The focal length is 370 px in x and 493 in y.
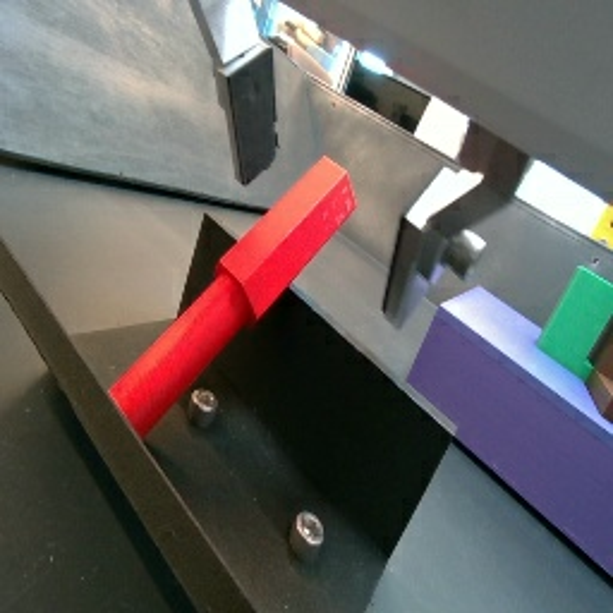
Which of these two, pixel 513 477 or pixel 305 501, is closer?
pixel 305 501

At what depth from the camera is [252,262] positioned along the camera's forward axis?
124 millimetres

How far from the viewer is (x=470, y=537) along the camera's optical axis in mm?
171

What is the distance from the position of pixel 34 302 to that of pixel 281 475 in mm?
85

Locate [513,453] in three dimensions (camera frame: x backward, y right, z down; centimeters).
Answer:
(-21.6, 12.5, 6.5)

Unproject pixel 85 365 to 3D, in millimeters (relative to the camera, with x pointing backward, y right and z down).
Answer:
(-81, -47, 10)

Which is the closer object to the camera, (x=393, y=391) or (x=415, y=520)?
(x=393, y=391)

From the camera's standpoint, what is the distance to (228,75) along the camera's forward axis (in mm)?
135

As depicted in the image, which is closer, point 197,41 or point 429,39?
point 429,39

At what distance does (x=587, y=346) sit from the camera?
0.901 feet

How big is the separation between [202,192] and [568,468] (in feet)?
1.056

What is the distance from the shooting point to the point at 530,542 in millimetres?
191

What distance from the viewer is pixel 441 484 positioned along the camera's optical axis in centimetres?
19.2

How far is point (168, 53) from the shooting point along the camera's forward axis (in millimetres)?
356

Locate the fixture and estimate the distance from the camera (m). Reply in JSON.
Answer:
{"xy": [288, 444], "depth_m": 0.145}

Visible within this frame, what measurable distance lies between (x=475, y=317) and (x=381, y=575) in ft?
0.559

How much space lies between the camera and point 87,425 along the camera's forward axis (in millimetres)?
77

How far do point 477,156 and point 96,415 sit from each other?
0.094m
